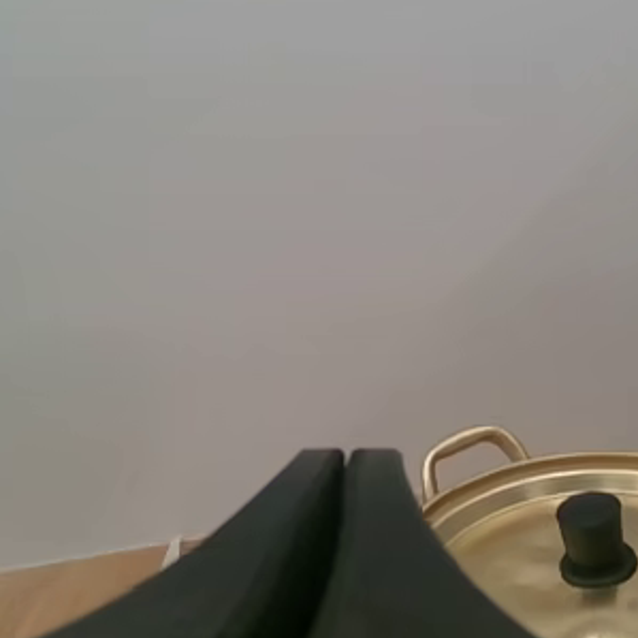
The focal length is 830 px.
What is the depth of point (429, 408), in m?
0.50
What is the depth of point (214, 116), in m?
0.44
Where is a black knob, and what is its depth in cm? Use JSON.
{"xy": [600, 560], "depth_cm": 28.8}
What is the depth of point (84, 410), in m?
0.48
